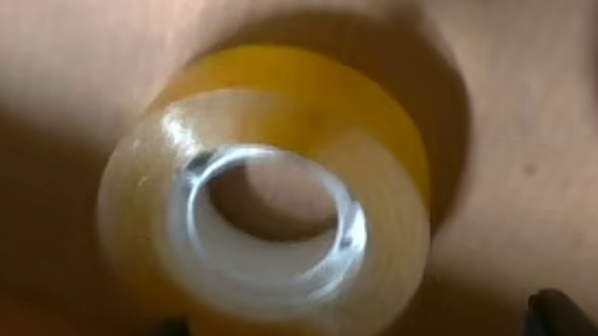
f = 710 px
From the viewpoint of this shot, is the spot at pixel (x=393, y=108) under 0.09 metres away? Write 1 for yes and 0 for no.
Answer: 0
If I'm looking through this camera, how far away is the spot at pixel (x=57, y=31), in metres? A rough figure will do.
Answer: It's about 0.12 metres away.
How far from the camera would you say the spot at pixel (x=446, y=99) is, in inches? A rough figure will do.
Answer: The spot at pixel (x=446, y=99) sits about 5 inches away.
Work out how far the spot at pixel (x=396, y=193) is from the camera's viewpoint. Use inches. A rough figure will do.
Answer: The camera is 4 inches from the spot at pixel (x=396, y=193).
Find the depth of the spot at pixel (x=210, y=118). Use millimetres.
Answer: The camera is 109 millimetres from the spot at pixel (x=210, y=118).
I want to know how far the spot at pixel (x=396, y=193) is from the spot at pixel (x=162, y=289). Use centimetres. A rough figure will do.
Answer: approx 5 centimetres
